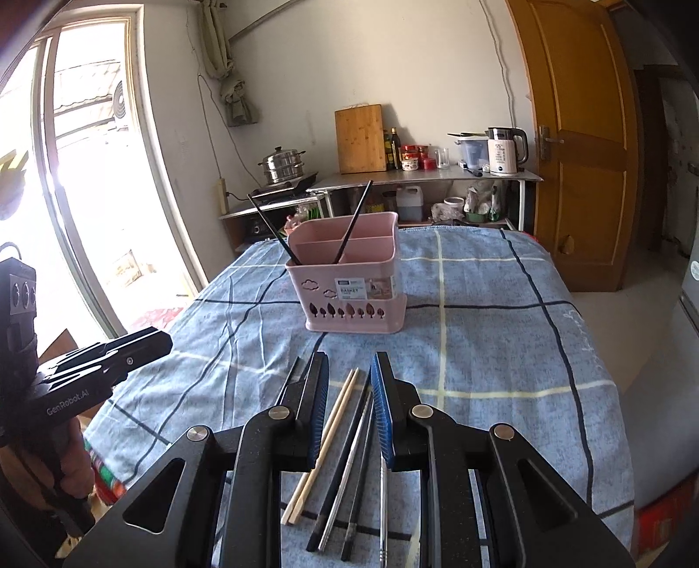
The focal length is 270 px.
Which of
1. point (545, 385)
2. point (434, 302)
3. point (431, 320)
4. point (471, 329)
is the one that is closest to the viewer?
point (545, 385)

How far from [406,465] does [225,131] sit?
199.9cm

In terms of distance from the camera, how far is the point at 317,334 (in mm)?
398

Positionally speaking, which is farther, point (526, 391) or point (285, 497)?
point (526, 391)

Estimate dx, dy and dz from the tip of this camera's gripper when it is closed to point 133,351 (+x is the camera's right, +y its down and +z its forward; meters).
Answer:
(-0.149, 0.004, 0.009)

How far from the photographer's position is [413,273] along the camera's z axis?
48.5 cm

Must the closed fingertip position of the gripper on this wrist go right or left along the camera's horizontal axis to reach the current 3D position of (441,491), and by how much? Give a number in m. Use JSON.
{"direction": "right", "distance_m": 0.020}

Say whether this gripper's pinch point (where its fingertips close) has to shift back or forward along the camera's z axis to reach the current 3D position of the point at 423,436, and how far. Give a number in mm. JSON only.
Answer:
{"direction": "back", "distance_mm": 58}

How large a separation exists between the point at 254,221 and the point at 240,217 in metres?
0.103

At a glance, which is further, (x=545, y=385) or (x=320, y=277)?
(x=320, y=277)

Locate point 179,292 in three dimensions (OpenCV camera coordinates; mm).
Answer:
(-1536, -8, 2115)

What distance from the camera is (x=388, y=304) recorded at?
13.73 inches

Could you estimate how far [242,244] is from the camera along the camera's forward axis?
1735 mm

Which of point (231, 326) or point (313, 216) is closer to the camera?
point (231, 326)

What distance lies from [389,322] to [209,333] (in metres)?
0.325

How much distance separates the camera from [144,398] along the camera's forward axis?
1.053 feet

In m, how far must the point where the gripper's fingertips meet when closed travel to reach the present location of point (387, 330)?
0.242

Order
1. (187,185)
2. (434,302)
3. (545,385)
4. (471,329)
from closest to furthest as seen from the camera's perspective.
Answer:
(545,385) → (471,329) → (434,302) → (187,185)

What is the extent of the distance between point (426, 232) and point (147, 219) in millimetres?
1762

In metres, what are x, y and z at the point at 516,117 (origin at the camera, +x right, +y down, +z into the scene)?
(1.032, -1.078, 1.141)

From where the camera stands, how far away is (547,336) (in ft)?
0.915

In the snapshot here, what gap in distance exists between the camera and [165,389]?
335mm

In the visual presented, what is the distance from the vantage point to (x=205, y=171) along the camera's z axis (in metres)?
1.380

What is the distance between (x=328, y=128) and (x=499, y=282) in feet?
5.291

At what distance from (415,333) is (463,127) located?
1.547 metres

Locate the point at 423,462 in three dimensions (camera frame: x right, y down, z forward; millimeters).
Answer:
(22, 50, 66)

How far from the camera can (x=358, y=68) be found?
125.6 cm
